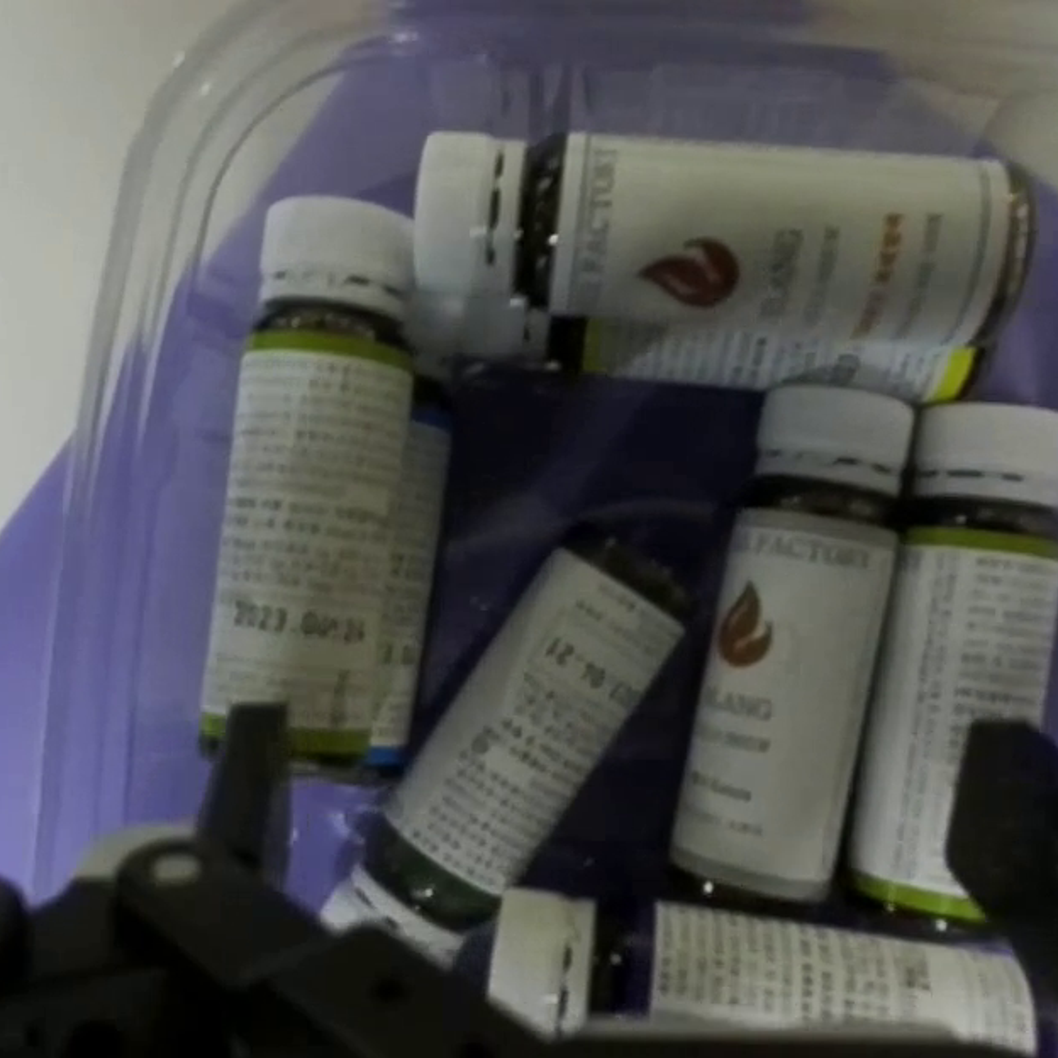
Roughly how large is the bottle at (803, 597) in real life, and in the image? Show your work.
Physical span ≈ 7.5 cm
Edges: (745, 895), (844, 389)
Span in the image = √((844 − 745)² + (895 − 389)²) = 516 px
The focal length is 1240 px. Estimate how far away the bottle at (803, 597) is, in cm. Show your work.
Depth = focal length × physical span / span in the image = 1240 × 7.5 / 516 = 18.0 cm
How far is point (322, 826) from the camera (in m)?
0.21
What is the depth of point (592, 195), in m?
0.17
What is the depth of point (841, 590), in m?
0.18
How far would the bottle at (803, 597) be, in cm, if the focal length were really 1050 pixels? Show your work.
Depth = focal length × physical span / span in the image = 1050 × 7.5 / 516 = 15.3 cm
